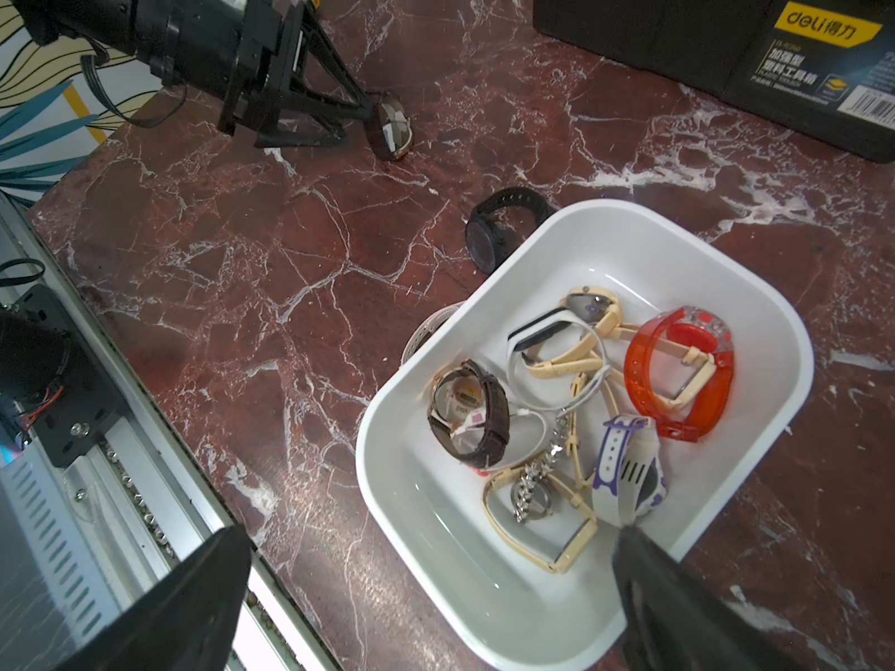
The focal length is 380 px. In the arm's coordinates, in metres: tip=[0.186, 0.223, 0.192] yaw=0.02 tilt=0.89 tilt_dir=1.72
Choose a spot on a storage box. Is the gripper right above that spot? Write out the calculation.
Storage box: pixel (477, 586)
Where the gripper would land: (467, 523)
Error right in the picture ≈ 0.006 m
Error up in the picture ≈ -0.031 m
Picture right, in the arm's axes = (cos(yaw), sin(yaw)) = (cos(0.02), sin(0.02)) = (1.000, 0.020)
Picture up, in the arm's axes = (-sin(yaw), cos(yaw)) = (-0.020, 1.000)
Move = error right × picture right + error up × picture up = 0.006 × (1.000, 0.020) + (-0.031) × (-0.020, 1.000) = (0.007, -0.031) m
Target = tip + move = (0.186, 0.223) + (0.007, -0.031) = (0.193, 0.192) m
Length of the move = √(0.007² + (-0.031)²) = 0.032 m
Lined up (within 0.02 m)? 0.032 ≥ 0.02, so no
